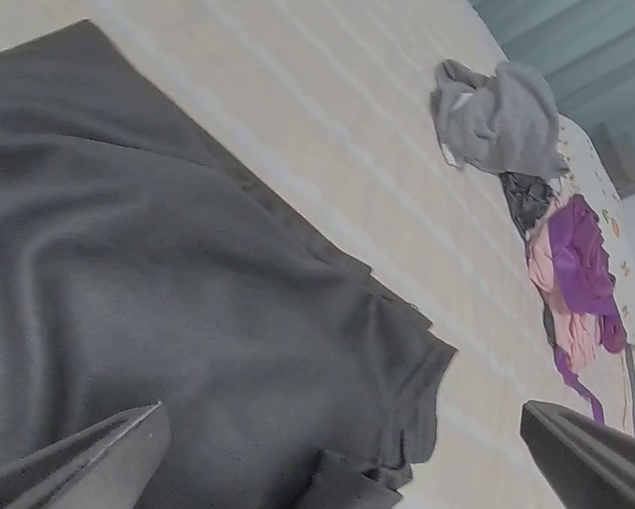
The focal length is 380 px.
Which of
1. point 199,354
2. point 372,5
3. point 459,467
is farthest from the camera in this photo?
point 372,5

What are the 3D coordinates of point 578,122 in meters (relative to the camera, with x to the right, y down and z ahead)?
(1.148, -0.571, 1.408)

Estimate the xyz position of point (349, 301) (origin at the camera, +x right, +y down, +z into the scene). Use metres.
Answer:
(0.019, 0.028, 0.229)

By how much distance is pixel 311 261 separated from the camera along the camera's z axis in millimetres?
217

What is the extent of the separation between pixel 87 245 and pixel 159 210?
36 millimetres

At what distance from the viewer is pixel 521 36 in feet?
4.123

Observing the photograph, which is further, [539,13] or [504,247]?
[539,13]

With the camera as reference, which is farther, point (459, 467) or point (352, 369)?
point (459, 467)

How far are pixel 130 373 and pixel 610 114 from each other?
187.9cm

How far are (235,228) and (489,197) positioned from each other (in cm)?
40.7

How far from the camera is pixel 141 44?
199 mm

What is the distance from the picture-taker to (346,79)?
33.2 cm

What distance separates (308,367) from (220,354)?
5.0 cm

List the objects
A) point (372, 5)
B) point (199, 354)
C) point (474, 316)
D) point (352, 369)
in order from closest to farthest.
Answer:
1. point (199, 354)
2. point (352, 369)
3. point (474, 316)
4. point (372, 5)

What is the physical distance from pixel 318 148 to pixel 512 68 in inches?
14.11

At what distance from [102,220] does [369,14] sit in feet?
1.380

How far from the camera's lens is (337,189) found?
0.276 meters

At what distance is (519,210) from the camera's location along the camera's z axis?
53.2cm

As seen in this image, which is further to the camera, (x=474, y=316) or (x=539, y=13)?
(x=539, y=13)

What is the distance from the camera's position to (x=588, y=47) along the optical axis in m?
1.170

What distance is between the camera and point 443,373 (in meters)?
0.269

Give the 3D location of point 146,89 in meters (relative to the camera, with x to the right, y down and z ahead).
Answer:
(-0.090, -0.084, 0.181)

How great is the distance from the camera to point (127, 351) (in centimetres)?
14.5
